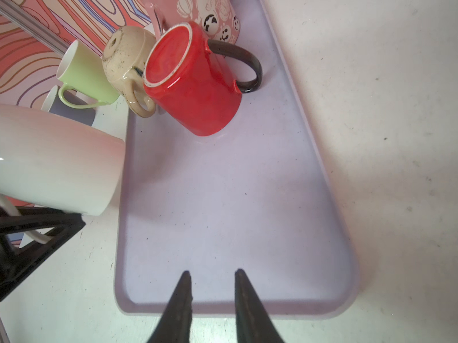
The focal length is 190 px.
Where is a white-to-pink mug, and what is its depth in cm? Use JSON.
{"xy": [35, 157], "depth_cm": 15.9}
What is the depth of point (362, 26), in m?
0.180
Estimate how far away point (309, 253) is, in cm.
15.0
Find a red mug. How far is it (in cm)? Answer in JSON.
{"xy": [198, 98], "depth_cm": 19.5}
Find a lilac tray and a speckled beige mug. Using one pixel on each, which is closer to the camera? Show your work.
Lilac tray: pixel (228, 208), depth ≈ 20.0 cm
Speckled beige mug: pixel (124, 56), depth ≈ 26.8 cm
Comparison: 20.0 < 26.8
Closer: lilac tray
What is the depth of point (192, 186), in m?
0.236
